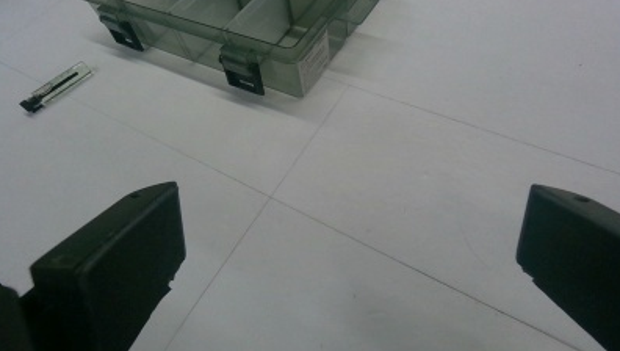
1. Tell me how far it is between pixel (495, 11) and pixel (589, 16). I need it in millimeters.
61 mm.
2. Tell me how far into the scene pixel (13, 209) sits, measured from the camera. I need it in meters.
0.209 m.
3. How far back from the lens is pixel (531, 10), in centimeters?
24.1 cm.
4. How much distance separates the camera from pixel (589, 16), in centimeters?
23.1 cm.
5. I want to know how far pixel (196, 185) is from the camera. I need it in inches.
7.9 in.
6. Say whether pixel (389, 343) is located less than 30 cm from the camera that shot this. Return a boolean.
True
